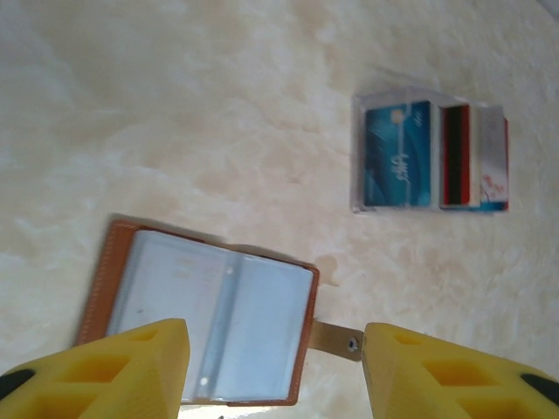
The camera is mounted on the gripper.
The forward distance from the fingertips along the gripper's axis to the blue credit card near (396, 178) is 20 centimeters.
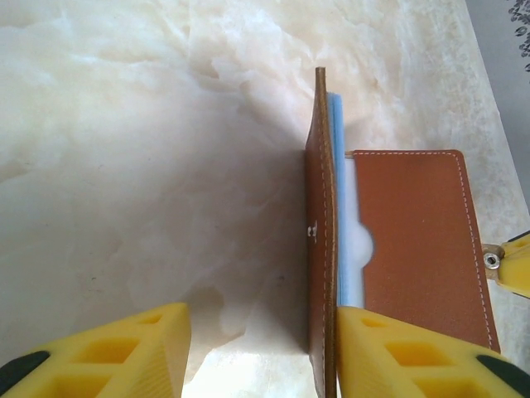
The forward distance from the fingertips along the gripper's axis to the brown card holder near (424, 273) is 6 centimeters.
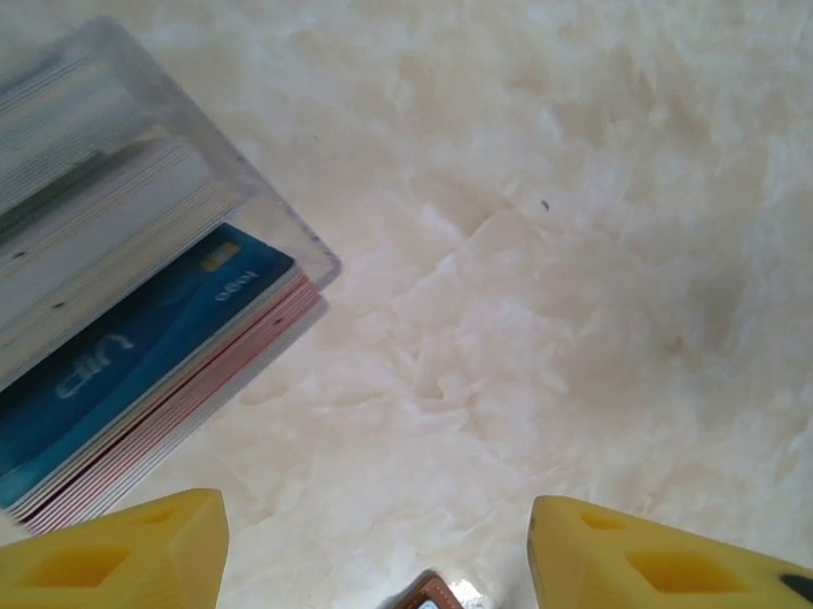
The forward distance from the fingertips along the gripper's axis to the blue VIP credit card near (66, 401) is 4 centimeters.
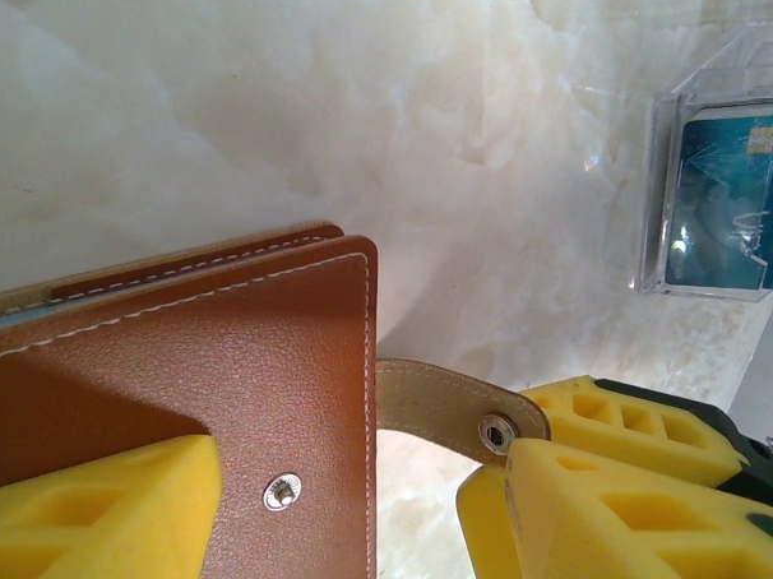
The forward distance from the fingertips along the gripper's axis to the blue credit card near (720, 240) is 14 centimeters.
